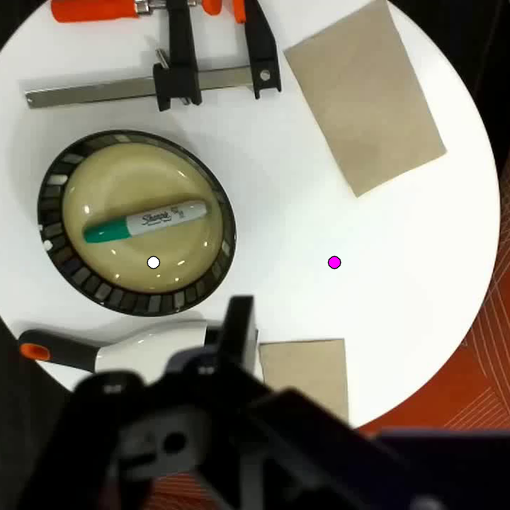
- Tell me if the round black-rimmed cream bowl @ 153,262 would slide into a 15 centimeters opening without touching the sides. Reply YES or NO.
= NO
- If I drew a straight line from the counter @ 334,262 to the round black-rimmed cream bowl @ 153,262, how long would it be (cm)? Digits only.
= 20.8
